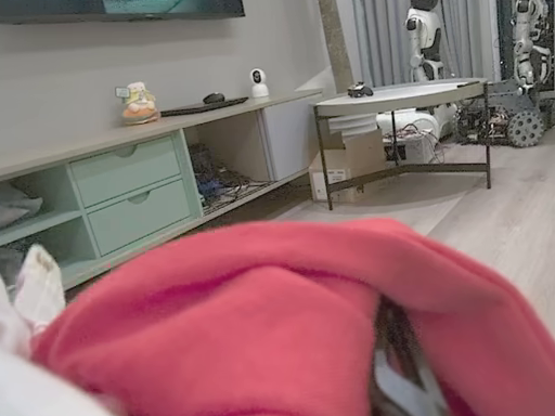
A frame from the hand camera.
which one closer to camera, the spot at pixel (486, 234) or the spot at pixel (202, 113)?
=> the spot at pixel (486, 234)
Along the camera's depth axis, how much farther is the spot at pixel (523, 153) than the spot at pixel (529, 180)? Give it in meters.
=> 0.50 m
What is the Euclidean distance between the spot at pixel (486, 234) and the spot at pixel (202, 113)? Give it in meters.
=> 1.19 m
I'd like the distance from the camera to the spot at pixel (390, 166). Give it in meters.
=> 2.52 m
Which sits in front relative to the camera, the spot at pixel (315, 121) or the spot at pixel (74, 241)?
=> the spot at pixel (74, 241)
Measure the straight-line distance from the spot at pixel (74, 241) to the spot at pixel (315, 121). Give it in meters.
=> 1.07 m
